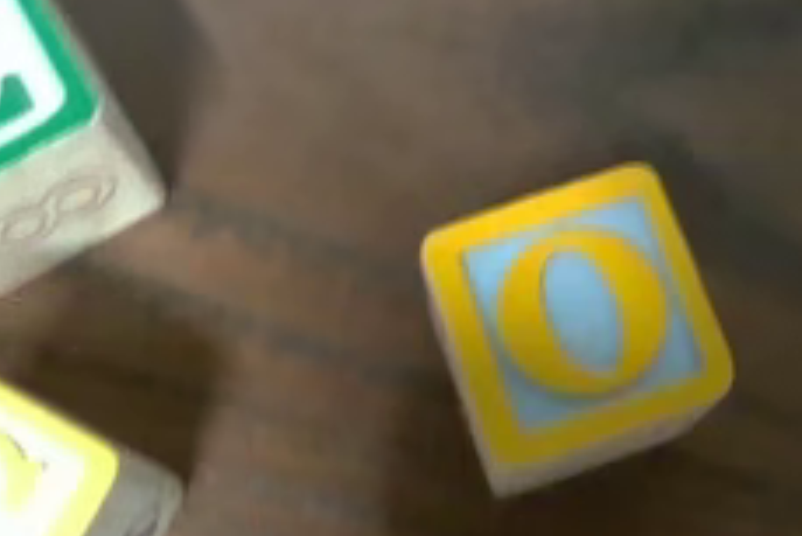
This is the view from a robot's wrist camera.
Prompt: How wide does the block located at <583, 341> measure? A rough figure will do.
Response: 3 centimetres

Prompt: Depth of the block located at <583, 341> from the viewer? A rough figure will do.
Response: 13 centimetres

